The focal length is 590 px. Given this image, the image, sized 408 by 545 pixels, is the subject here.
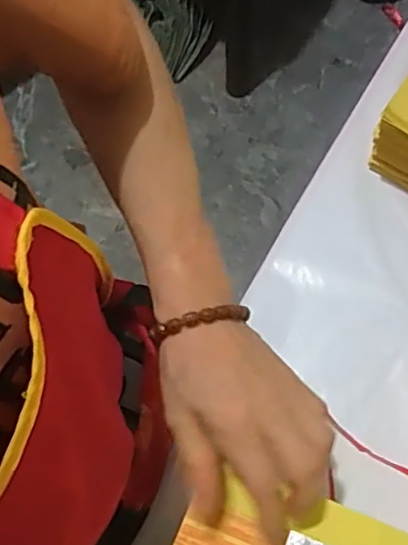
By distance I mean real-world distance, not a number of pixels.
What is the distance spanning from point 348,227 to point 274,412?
0.826 ft

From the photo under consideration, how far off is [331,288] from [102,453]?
269 millimetres

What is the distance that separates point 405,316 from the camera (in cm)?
48.8

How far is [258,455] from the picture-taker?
0.317m

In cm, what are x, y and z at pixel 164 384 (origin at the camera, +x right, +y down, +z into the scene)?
(-2.0, 6.2, 33.9)

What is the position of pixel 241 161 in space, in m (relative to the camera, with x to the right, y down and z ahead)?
(0.111, -0.308, 1.641)

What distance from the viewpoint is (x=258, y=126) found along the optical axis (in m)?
1.712

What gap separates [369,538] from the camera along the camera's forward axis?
1.159 ft

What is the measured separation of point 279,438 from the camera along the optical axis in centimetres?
32.0

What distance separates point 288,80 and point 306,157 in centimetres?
26.8

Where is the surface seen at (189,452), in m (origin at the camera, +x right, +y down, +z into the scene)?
(-0.006, 0.098, 0.333)

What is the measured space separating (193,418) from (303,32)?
1970mm

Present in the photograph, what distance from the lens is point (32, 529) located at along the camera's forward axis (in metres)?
0.246

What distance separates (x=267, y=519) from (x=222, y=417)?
6.0 cm

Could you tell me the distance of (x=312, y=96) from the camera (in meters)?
1.709

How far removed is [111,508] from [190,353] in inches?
3.44

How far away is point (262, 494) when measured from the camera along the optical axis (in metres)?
0.319

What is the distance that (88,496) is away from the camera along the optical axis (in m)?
0.289
